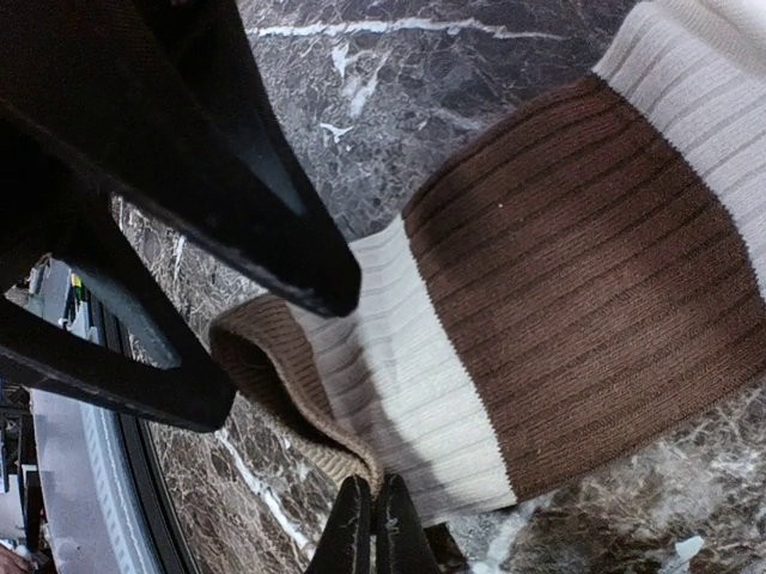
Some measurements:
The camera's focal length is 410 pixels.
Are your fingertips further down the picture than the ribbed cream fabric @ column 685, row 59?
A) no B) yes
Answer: B
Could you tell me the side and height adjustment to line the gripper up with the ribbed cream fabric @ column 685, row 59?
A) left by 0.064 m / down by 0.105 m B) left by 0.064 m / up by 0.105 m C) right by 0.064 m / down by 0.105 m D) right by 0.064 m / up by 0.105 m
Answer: D
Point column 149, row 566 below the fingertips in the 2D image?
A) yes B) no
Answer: A
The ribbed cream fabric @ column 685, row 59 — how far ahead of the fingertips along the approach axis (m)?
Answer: 0.011 m.
